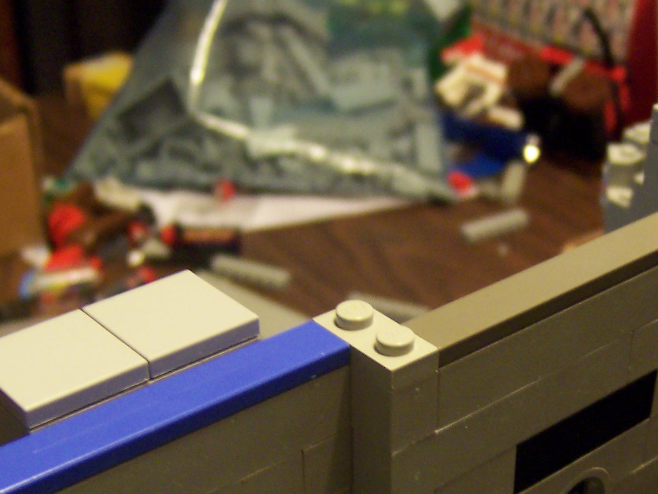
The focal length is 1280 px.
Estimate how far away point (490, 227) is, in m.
0.797
